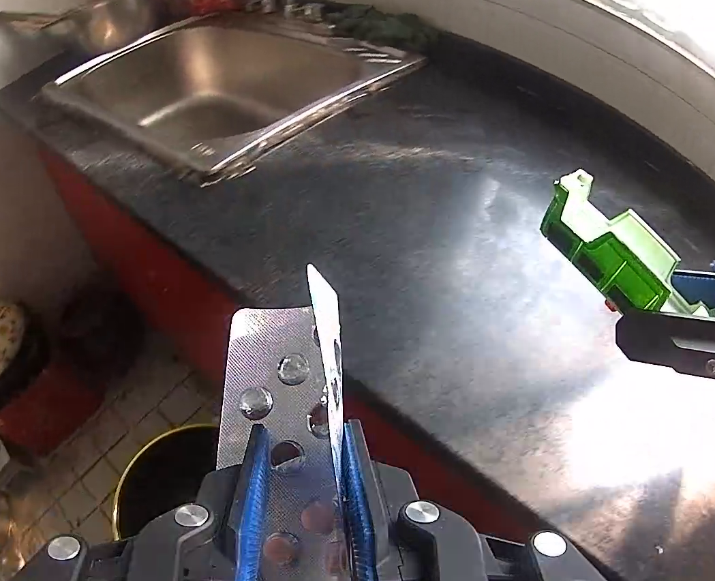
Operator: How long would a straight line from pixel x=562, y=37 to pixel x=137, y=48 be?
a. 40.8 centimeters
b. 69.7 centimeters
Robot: b. 69.7 centimeters
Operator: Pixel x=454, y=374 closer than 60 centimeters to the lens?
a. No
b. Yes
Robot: b. Yes
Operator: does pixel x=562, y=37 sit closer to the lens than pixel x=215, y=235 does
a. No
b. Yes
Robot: a. No
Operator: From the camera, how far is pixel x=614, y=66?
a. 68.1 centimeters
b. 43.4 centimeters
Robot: b. 43.4 centimeters
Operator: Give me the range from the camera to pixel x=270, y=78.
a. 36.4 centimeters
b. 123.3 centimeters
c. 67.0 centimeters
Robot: c. 67.0 centimeters
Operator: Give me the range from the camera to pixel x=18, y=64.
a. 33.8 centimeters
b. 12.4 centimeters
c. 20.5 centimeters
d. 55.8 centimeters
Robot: d. 55.8 centimeters
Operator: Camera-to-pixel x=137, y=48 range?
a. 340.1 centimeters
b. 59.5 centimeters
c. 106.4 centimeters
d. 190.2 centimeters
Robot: b. 59.5 centimeters
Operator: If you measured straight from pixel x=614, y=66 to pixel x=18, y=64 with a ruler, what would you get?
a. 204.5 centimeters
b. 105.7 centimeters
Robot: b. 105.7 centimeters
